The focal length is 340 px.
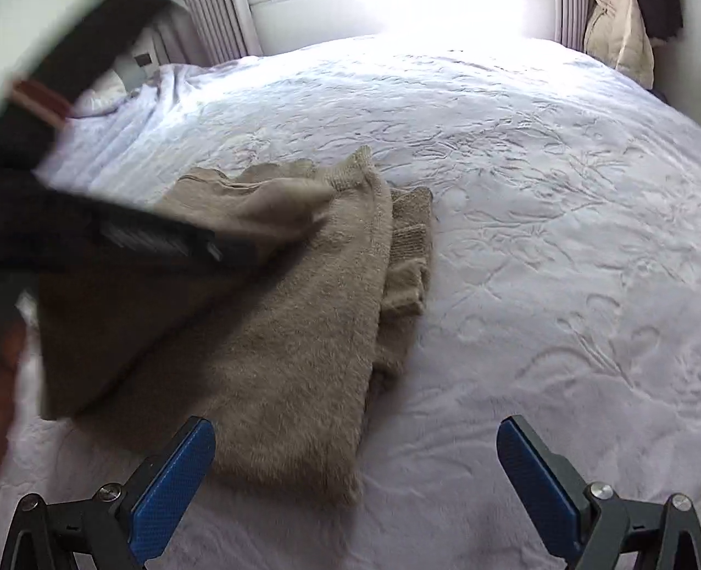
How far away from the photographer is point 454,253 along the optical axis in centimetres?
20.7

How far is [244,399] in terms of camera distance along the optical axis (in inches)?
5.76

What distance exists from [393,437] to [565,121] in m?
0.406

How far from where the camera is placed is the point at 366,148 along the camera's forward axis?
32.1cm

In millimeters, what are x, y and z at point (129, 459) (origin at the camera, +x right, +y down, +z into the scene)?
(-128, 95, 144)

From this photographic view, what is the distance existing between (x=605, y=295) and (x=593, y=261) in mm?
31

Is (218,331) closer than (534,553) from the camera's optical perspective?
No

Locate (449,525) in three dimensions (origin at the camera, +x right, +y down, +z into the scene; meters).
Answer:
(0.038, 0.090, 0.100)

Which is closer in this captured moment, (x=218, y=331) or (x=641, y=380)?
(x=641, y=380)

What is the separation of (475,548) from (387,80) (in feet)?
2.122

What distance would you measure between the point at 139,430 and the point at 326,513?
0.123m

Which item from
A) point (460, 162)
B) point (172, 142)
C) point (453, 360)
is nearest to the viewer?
point (453, 360)

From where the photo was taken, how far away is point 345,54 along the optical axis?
87.5 centimetres

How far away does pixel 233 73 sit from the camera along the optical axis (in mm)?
1108

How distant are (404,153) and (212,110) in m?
0.602

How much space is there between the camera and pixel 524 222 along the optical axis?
0.216 m

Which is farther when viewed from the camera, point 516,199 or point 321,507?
point 516,199

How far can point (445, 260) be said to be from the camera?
0.669 ft

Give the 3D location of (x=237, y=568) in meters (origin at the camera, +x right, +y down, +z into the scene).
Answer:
(-0.049, 0.116, 0.098)

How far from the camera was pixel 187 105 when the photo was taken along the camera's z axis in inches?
34.21

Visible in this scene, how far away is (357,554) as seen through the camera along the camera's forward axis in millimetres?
98

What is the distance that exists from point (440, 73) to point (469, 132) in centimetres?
30.5

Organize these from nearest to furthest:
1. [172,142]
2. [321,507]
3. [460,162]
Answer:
[321,507] → [460,162] → [172,142]
